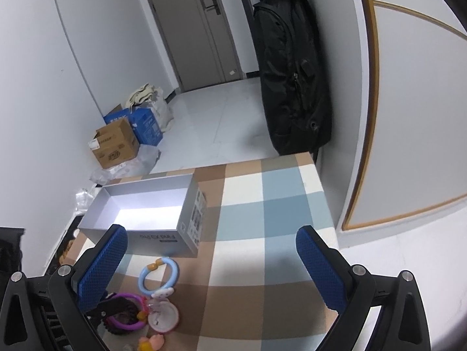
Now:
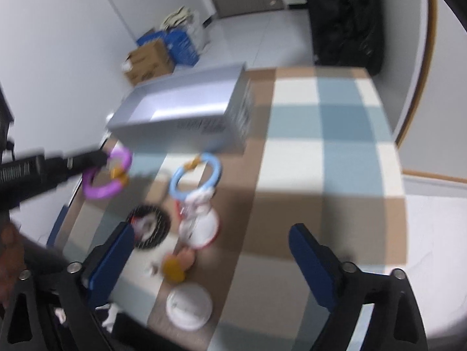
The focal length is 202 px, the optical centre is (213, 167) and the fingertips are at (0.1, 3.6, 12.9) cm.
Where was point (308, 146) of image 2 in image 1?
[252, 245]
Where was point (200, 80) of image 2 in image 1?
[157, 187]
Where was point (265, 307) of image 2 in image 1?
out of view
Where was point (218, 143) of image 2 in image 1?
[175, 249]
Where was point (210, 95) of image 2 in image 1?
[166, 200]
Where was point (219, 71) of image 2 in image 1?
[172, 180]
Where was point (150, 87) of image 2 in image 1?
[115, 189]
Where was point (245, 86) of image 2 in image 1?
[194, 195]
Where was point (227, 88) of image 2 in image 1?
[179, 199]
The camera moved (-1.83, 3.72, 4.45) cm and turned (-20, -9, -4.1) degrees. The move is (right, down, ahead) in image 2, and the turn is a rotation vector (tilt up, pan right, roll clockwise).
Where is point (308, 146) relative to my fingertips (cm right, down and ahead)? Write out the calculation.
Match in image 1: (252, 245)
Lens distortion: too large to triangulate
Estimated depth: about 19.0 cm
Right of the camera: about 9.8 cm
Down from the camera: about -2.2 cm
Offset = (right, down, depth) - fingertips = (9.8, -2.2, 19.0) - (0.1, 3.6, 12.9) = (9.7, -5.8, 6.1) cm
Would closing now pinch that exact spot? no
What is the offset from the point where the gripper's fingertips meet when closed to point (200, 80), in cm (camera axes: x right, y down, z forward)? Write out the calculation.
Match in image 1: (157, 187)
Lens distortion: too large to triangulate
Estimated depth: about 25.5 cm
Right of the camera: about -1.7 cm
Down from the camera: about -11.7 cm
Offset = (right, down, depth) - fingertips = (-1.7, -11.7, 25.5) - (0.1, 3.6, 12.9) = (-1.8, -15.3, 12.6) cm
Would closing now pinch that exact spot? no
